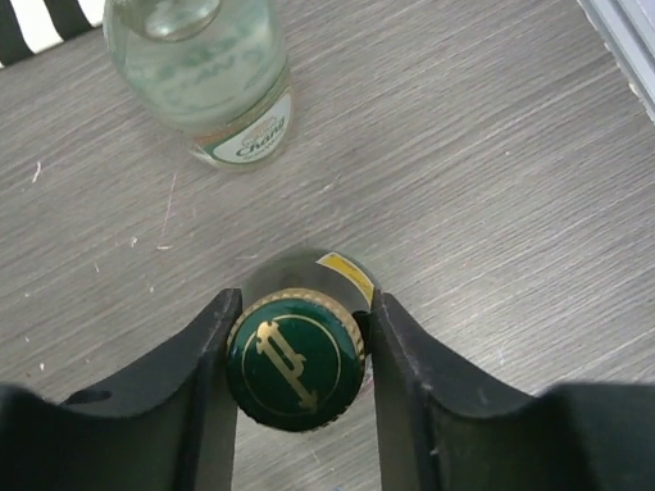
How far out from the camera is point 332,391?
0.343 ft

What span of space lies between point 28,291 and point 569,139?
1.047 feet

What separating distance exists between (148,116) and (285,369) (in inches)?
9.14

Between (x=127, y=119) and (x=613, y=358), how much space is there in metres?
0.303

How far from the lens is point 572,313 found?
27.7 cm

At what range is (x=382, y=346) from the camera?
10.7 centimetres

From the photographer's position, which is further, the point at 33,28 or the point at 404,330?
the point at 33,28

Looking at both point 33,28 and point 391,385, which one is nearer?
point 391,385

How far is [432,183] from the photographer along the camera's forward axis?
11.21 inches

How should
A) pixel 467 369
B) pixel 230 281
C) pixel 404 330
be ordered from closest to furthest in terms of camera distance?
pixel 467 369 → pixel 404 330 → pixel 230 281

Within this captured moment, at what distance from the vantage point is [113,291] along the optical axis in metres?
0.281

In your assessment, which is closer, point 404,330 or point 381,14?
point 404,330

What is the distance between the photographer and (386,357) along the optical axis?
0.103 metres

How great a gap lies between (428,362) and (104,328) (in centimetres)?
23.7

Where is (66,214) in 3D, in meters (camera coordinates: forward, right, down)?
(0.285, -0.151, -0.018)

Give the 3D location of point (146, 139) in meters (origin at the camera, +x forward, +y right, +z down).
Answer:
(0.289, -0.105, -0.062)

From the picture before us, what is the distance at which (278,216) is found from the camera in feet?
0.931

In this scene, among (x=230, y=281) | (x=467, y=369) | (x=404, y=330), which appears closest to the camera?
(x=467, y=369)

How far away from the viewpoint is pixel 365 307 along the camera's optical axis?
13.4cm

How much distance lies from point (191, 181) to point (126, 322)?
0.287 ft

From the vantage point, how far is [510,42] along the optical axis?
0.292 m

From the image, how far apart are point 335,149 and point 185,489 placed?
0.234 metres

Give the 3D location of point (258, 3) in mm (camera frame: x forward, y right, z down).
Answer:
(172, -24, -84)
